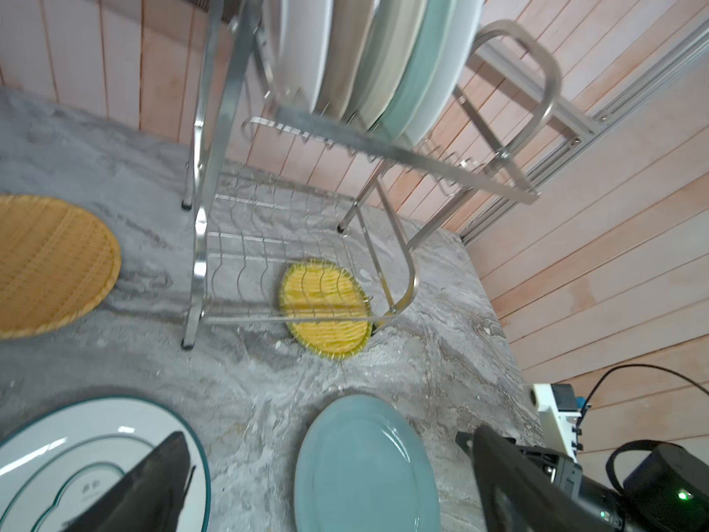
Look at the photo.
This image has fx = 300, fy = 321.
> If a hand at the photo's centre reaches for the dish rack at (242, 259), does it go left or right?
Left.
> Which side should I shove the white plate at (56, 466) from, right or left, so it slides out of the frame across the more distant side edge?
Left.
> If you counted objects on each side of the photo's vertical midline, which side's count, left or right, would leave out the dish rack at (242, 259)?
Right.
